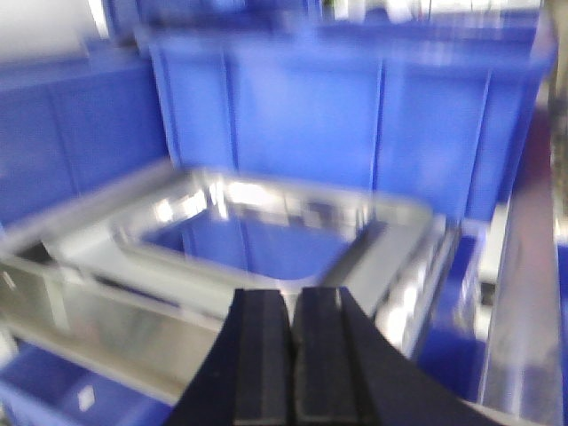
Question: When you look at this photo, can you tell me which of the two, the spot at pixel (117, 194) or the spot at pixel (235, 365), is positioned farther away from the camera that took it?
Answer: spot at pixel (117, 194)

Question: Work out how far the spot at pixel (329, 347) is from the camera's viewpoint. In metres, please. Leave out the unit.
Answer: 0.088

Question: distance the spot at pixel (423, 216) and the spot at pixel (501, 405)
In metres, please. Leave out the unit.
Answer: 0.224

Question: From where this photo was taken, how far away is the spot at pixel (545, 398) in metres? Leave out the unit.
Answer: 0.238

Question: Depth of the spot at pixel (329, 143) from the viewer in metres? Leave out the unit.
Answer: 0.486

